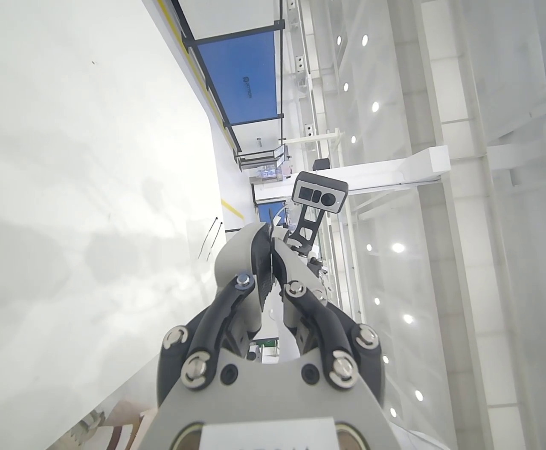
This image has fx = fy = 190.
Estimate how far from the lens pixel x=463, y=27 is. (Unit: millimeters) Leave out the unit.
2439

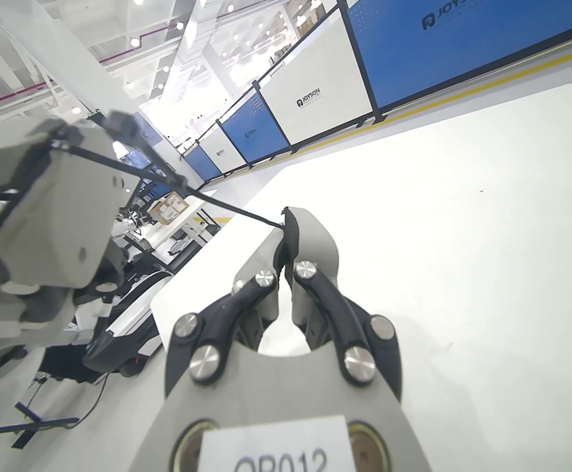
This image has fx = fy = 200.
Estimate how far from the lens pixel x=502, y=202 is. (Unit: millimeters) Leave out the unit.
203

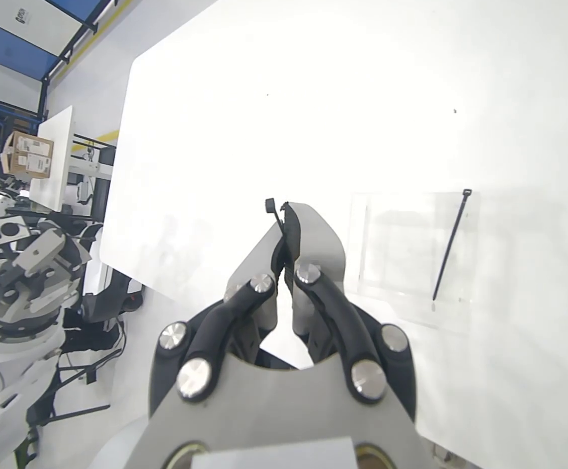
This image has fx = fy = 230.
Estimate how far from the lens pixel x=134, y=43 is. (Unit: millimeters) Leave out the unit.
2131

